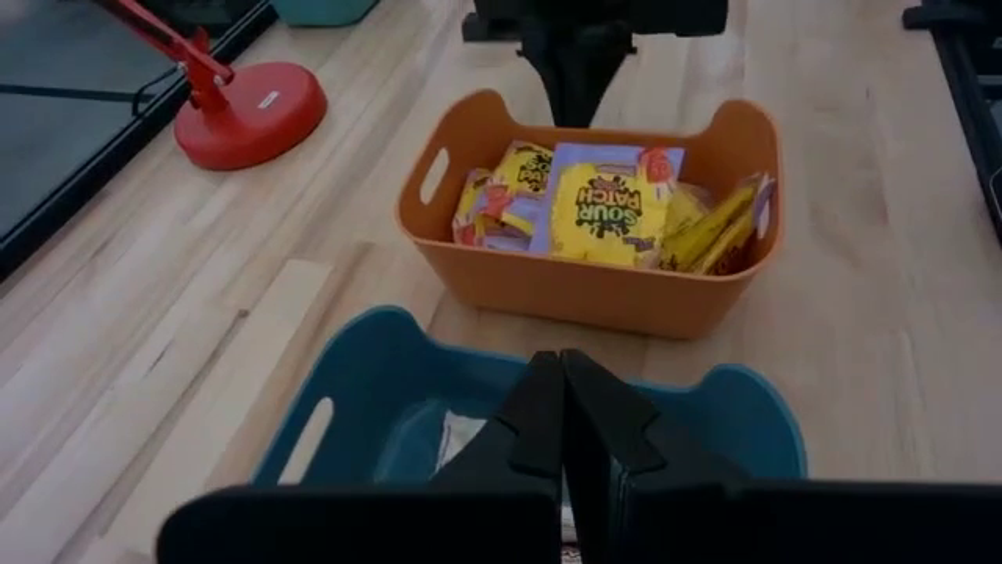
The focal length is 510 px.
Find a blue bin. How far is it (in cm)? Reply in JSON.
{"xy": [395, 378], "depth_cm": 27.2}
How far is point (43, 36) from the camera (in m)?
2.96
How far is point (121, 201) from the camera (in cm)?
47.4
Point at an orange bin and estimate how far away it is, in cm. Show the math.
Pixel: (655, 303)
Opposite edges: (398, 207), (781, 222)
Apparent size = sqrt((781 - 398)^2 + (222 - 207)^2) = 383 px
Real size: about 20.3 cm
Distance = focal length * real size / apparent size = 510 * 20.3 / 383 = 27.0 cm
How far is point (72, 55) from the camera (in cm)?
275.3
